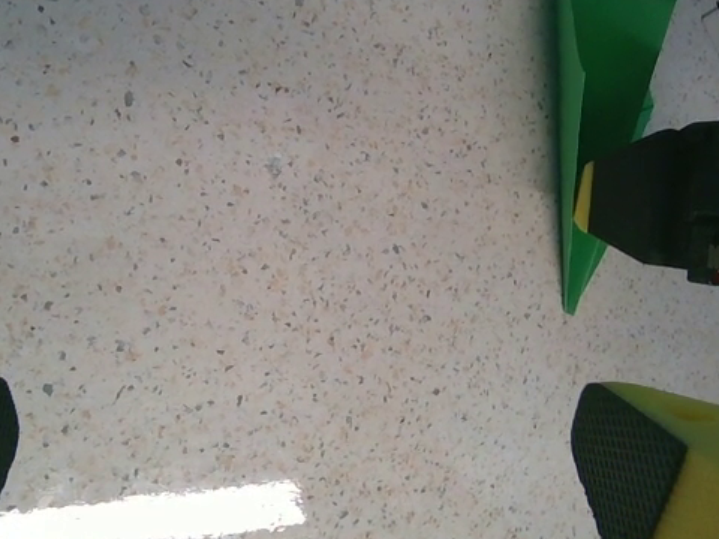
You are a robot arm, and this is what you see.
How far in front of the tool tip does the plane near (607, 62) sit along the tool axis, ignoring sideways offset?
=> 24.7 cm
What forward advance puts the fingertips level with the glare strip near (143, 518)?
=> 6.8 cm
Is the plane near (607, 62) to the gripper's left or to its right?
=> right
Sideways distance, fingertips to the glare strip near (143, 518)?
=> left by 5.5 cm
Quick one: in the hand's frame, is the glare strip near (143, 518) up or down from the tool line, and how far?
=> down by 13.1 cm
